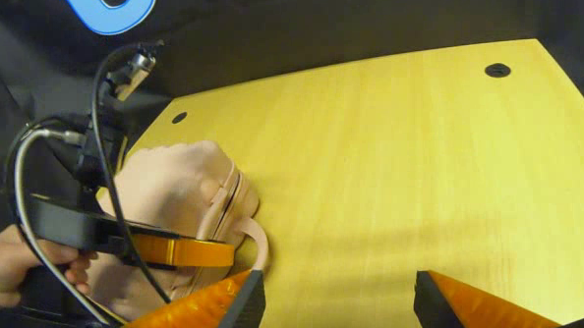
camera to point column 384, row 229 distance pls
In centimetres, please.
approximately 39.4 cm
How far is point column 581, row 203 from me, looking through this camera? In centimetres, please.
approximately 26.6 cm
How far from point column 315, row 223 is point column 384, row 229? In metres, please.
approximately 0.106 m
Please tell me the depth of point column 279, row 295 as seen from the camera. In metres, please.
approximately 0.386 m
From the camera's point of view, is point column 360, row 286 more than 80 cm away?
nope
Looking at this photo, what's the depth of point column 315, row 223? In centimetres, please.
approximately 45.4 cm
